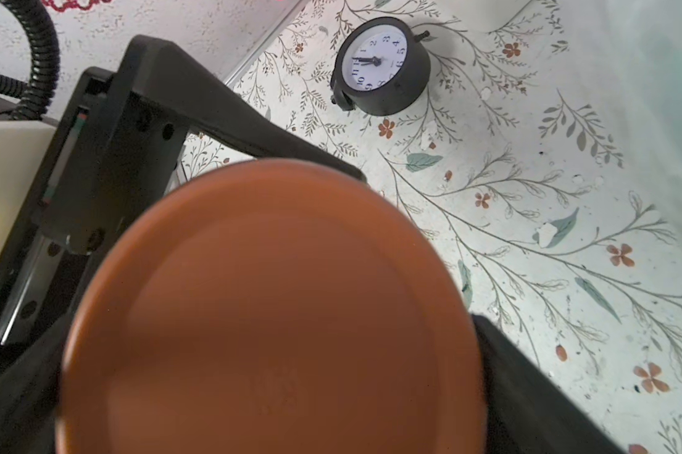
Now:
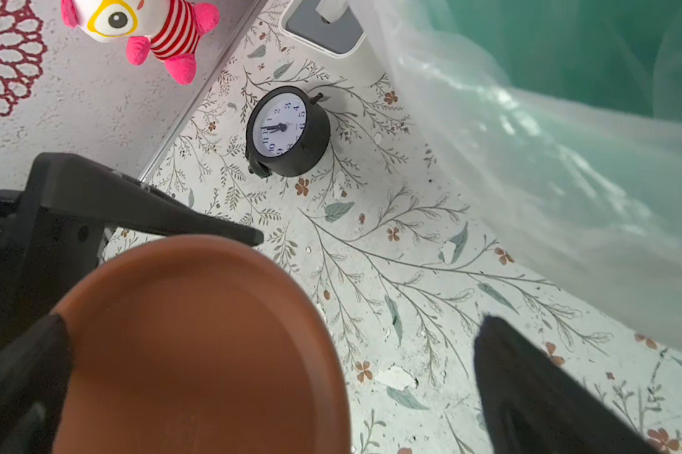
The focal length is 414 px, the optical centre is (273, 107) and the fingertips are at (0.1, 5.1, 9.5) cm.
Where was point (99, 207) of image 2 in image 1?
[189, 105]
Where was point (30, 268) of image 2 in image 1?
[114, 153]
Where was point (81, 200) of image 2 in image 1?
[173, 93]
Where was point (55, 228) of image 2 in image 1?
[142, 119]
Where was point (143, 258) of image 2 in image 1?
[248, 176]
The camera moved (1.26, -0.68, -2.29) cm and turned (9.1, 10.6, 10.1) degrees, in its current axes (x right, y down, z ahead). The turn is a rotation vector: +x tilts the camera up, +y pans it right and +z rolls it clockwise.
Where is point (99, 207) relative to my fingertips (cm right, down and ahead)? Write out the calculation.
In image 1: (189, 105)
Lens distortion: small, but non-square pixels can throw off triangulation
Depth ≈ 15.3 cm
Right of the camera ≈ -6.5 cm
Down from the camera ≈ 3.5 cm
Offset = (right, down, depth) - fingertips = (-6.5, 3.5, 15.3) - (0.1, 5.1, 9.5) = (-6.6, -1.6, 5.8) cm
Would the fingertips close on that exact spot? no
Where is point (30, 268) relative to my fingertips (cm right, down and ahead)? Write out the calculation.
In image 1: (114, 153)
Lens distortion: small
Without the rotation = (114, 153) rotated by (-9.1, -10.6, -10.1) degrees = (29, 268)
Shift in x = 29 - 30 = -1 px, too small to triangulate
Depth ≈ 14.3 cm
Right of the camera ≈ -8.4 cm
Down from the camera ≈ 5.2 cm
Offset = (right, down, depth) - fingertips = (-8.4, 5.2, 14.3) - (0.1, 5.1, 9.5) = (-8.5, 0.1, 4.8) cm
Would the fingertips close on that exact spot? no
